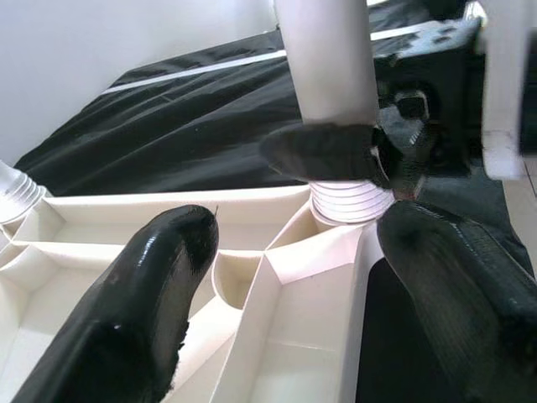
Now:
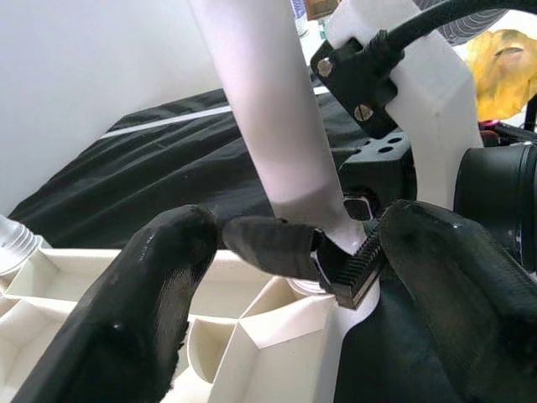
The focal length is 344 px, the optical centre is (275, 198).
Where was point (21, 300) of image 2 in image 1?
[29, 246]
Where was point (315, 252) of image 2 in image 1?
moved
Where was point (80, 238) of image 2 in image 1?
[87, 190]
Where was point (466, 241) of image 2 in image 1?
on the gripper
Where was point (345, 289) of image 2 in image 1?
moved
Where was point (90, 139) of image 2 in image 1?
[92, 93]
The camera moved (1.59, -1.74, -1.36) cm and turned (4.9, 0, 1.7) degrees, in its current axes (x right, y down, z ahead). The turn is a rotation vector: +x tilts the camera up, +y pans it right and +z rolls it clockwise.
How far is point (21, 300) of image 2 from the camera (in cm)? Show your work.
Match in image 1: (29, 246)
Lens distortion: too large to triangulate
Estimated depth ≈ 29.4 cm
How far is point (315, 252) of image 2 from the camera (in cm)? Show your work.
Match in image 1: it moved, so can't triangulate
Estimated depth ≈ 11.8 cm
